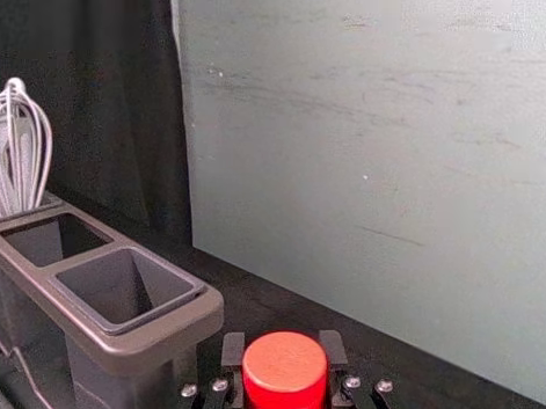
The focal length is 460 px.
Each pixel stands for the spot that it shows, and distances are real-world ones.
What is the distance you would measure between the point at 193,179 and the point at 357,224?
40.6 centimetres

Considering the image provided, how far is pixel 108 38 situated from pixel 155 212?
38.2 centimetres

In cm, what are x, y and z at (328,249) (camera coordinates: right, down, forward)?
(10.0, 8.1, 84.3)

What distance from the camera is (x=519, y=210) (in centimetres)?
62.4

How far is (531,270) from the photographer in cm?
63.9

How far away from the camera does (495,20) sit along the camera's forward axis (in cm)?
57.1

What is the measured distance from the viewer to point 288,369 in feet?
0.461

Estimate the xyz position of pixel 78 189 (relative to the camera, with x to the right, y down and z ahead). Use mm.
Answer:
(-407, -32, 934)

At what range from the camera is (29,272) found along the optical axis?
225mm

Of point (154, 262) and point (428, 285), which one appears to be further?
point (428, 285)

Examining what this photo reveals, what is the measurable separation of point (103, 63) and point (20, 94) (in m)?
0.659

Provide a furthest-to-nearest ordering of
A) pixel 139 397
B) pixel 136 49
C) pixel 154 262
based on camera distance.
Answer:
1. pixel 136 49
2. pixel 154 262
3. pixel 139 397

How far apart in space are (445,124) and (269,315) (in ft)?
1.239

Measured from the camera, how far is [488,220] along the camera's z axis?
65.3 centimetres

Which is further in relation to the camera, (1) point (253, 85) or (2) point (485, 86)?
(1) point (253, 85)

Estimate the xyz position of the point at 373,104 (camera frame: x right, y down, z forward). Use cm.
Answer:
(15.5, -15.4, 70.4)

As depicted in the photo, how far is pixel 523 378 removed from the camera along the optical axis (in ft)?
2.278

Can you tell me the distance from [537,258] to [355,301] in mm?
314

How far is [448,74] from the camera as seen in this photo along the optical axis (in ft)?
2.052

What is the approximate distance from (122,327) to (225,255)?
84.2 centimetres

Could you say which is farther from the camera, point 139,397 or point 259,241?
point 259,241

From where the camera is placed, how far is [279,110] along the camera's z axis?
2.674 ft

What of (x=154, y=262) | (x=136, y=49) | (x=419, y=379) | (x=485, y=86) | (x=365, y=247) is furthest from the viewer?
(x=136, y=49)
